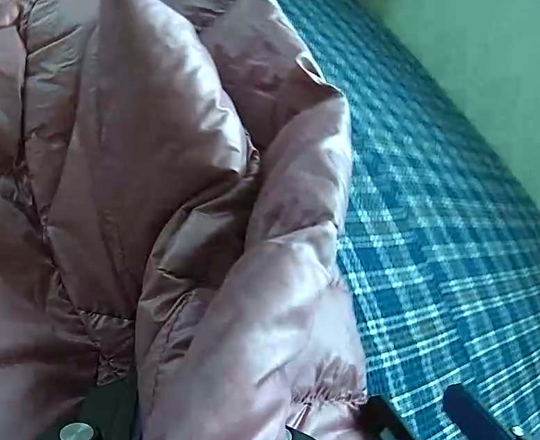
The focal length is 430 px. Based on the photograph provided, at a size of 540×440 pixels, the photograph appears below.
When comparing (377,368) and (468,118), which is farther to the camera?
(468,118)

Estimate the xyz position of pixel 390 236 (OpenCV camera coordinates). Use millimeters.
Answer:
(91, 11, 311)

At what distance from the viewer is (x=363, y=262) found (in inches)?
10.96

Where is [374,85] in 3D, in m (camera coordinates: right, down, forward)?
(0.138, -0.169, 0.510)

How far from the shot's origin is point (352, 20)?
26.59 inches

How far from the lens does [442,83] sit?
0.690 meters

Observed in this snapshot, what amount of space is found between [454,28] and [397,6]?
0.140 meters

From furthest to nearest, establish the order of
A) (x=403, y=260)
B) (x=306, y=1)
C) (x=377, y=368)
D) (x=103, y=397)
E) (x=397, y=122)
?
(x=306, y=1), (x=397, y=122), (x=403, y=260), (x=377, y=368), (x=103, y=397)

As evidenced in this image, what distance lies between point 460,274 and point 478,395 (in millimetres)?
106

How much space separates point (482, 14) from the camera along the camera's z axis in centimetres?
61.5

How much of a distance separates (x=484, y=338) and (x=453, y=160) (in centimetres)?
25.0

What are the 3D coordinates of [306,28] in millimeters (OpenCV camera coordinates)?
(60, -259, 541)

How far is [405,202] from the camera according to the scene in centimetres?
35.5

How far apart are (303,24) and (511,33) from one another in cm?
37.0

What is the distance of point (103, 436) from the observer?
0.241 ft

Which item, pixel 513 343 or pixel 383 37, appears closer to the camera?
pixel 513 343

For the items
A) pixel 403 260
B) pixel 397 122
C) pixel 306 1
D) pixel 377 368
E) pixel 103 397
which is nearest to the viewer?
pixel 103 397

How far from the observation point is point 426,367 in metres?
0.246

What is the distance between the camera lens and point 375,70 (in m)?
0.552

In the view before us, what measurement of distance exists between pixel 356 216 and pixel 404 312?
0.078m

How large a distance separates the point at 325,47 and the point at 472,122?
0.303 meters

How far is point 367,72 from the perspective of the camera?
1.743 ft

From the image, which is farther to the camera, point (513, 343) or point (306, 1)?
point (306, 1)
